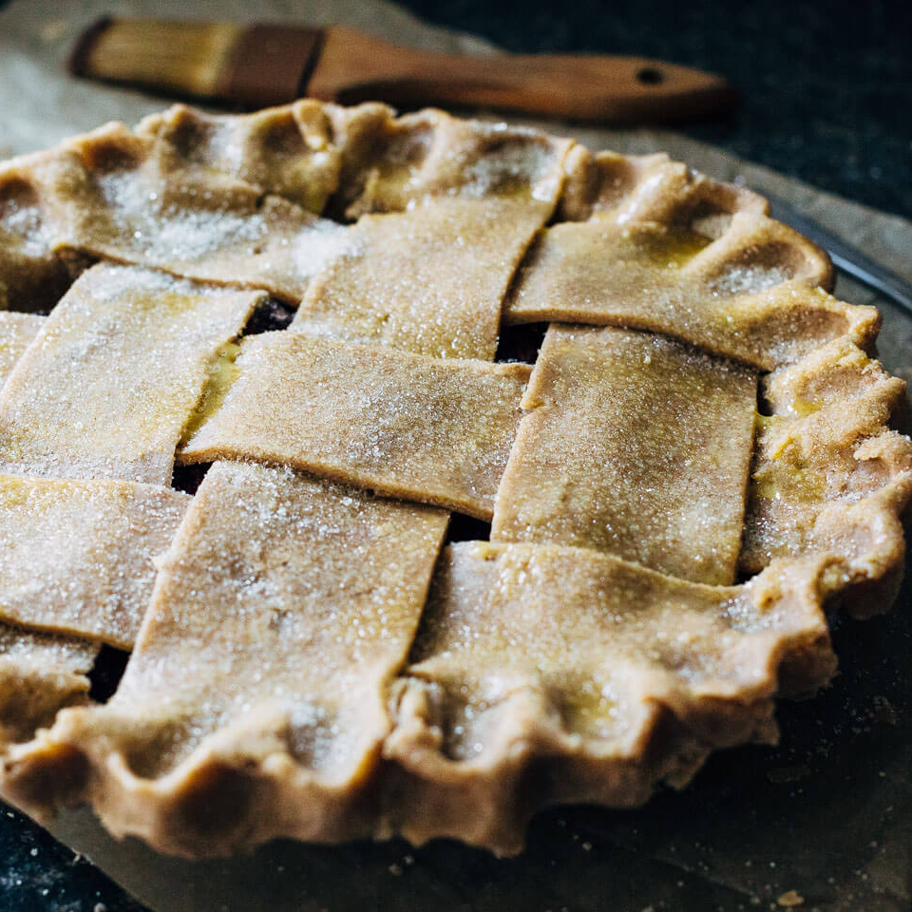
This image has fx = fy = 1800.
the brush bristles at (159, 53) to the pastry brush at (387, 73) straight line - 75 millimeters
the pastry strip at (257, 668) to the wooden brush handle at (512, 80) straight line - 260 millimeters
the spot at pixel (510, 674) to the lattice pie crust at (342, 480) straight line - 59 millimeters
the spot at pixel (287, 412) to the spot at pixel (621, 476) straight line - 75 millimeters
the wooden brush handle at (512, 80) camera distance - 557 millimeters
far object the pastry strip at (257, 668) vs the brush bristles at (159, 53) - the brush bristles
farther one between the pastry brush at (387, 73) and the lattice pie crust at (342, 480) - the pastry brush
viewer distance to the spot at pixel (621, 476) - 392 millimeters
